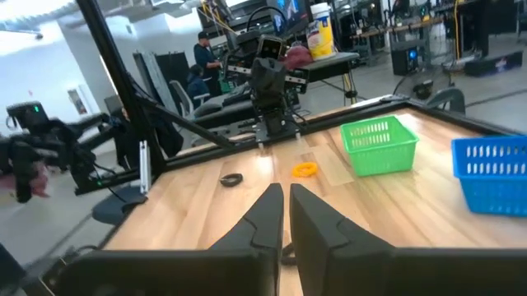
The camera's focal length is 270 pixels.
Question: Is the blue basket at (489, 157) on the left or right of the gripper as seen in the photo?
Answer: Right.

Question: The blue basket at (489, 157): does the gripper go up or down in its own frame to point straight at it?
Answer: It's down.

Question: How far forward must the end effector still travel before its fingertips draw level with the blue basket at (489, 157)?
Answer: Around 24.5 centimeters forward.

